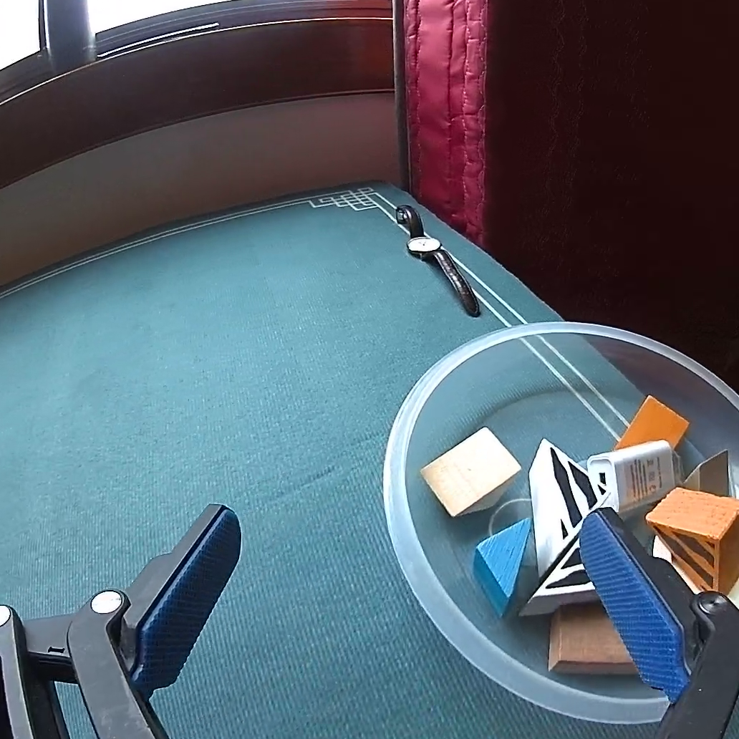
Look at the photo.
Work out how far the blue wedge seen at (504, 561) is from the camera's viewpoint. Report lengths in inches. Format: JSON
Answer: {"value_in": 6.2}
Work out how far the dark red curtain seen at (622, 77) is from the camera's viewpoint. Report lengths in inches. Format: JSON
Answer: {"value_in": 12.7}
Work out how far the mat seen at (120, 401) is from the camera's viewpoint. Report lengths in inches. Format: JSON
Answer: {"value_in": 10.0}
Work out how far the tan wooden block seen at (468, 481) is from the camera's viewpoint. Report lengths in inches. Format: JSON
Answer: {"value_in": 7.9}
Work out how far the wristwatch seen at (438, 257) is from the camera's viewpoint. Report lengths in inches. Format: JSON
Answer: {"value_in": 14.2}
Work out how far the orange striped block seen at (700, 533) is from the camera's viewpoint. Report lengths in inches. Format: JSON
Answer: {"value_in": 5.7}
